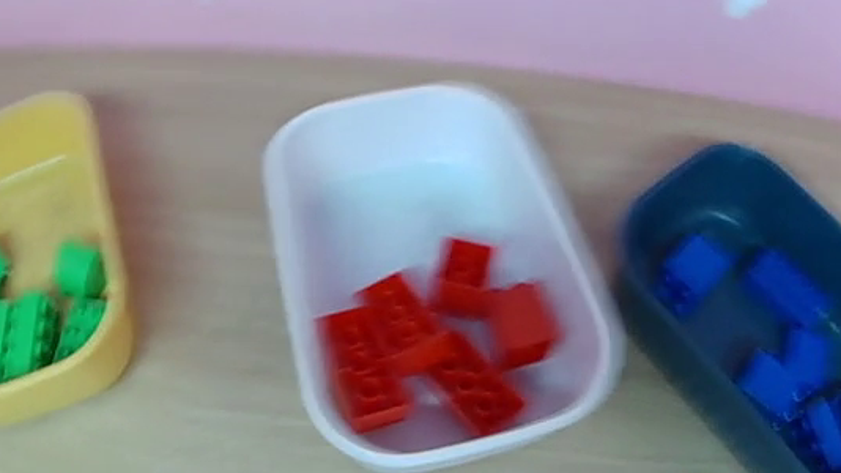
(1) To push the yellow tub at (13, 161) aside, should the gripper travel along the left or right part of the frame?
(A) right (B) left
Solution: B
(2) The yellow tub at (13, 161) would fall on which page of a book spread, left or right, if the image is printed as-is?
(A) left (B) right
Solution: A
(3) With x increasing toward the image's left edge, which of the green bricks at (21, 311) or the blue bricks at (767, 379) has the smaller x?
(A) the green bricks (B) the blue bricks
Solution: B
(4) Between the claim that the blue bricks at (767, 379) is further left than the green bricks at (21, 311) and the claim that the green bricks at (21, 311) is further left than the blue bricks at (767, 379), which is mistaken, the first claim or the second claim?
(A) the first claim (B) the second claim
Solution: A
